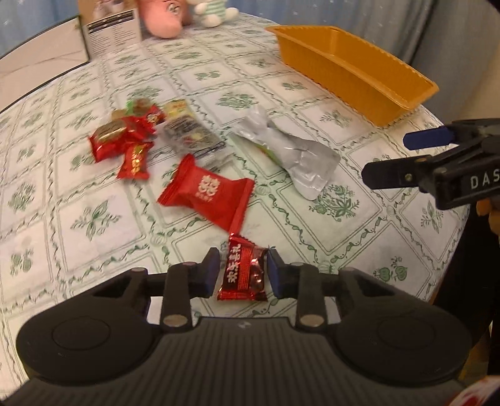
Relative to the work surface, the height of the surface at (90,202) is 0.0 cm.
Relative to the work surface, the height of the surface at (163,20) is 4.7 cm.
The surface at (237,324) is 10.2 cm above the work surface.
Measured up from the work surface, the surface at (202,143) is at 2.0 cm.
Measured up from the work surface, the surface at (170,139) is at 1.8 cm.
